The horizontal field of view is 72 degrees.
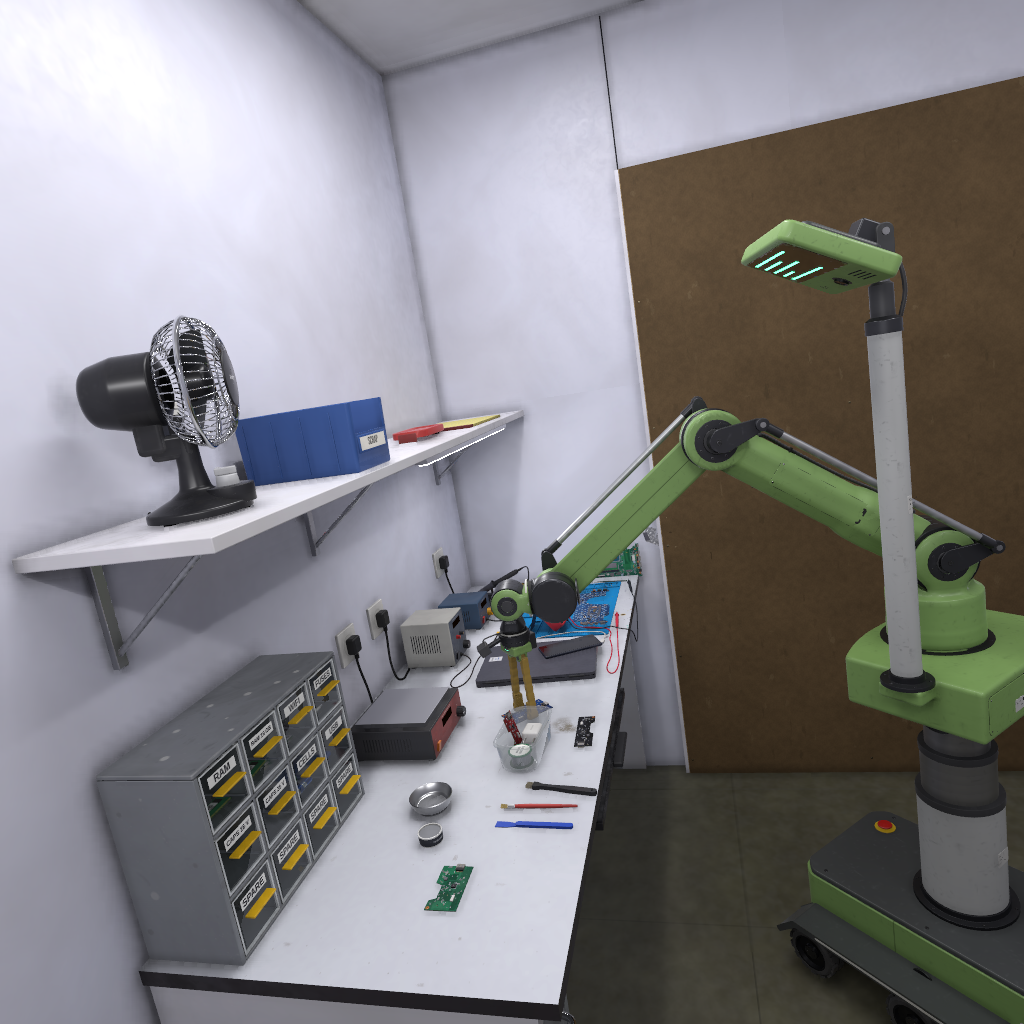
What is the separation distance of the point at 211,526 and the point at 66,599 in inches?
10.11

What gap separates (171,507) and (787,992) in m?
1.717

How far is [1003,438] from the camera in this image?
2.049 meters

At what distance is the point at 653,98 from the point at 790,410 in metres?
1.031

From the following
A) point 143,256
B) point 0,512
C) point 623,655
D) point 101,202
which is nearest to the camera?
point 0,512

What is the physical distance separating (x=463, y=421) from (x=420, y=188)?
828mm

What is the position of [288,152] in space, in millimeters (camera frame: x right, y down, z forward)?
(-529, -851, 1653)

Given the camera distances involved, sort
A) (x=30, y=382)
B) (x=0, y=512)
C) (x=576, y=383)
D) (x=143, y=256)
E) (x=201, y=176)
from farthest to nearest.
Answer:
(x=576, y=383)
(x=201, y=176)
(x=143, y=256)
(x=30, y=382)
(x=0, y=512)

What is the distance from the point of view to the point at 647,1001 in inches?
65.44

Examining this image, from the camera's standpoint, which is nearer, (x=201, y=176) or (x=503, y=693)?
(x=201, y=176)

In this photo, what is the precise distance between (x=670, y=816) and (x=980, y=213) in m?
2.025

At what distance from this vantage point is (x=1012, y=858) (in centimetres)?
190.9

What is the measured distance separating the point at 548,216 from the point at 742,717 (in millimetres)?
1809

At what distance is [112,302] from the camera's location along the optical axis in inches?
42.90

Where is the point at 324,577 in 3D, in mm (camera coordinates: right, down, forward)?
(-433, 151, 1611)

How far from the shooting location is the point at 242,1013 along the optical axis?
38.53 inches

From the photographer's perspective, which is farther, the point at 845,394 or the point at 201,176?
the point at 845,394

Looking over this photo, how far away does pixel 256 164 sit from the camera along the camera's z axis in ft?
4.976

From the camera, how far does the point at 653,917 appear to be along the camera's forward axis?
1.905 m

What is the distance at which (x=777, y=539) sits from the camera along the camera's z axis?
2.262 metres

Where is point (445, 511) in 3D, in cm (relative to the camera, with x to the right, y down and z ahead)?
(-23.1, -0.2, 242.4)

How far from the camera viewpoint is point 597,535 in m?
1.484
